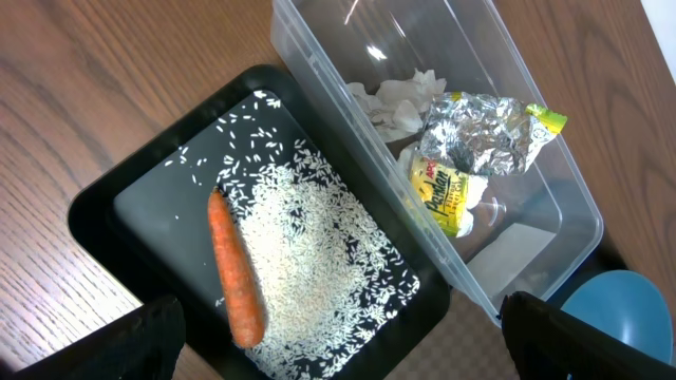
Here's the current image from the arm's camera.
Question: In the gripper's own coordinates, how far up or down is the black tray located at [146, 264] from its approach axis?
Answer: 10.1 centimetres down

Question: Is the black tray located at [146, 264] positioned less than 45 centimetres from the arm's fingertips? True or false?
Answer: True

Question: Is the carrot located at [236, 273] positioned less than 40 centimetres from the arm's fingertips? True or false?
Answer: True

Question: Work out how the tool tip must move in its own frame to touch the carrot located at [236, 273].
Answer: 8.3 centimetres left; 10.7 centimetres down; 14.4 centimetres forward

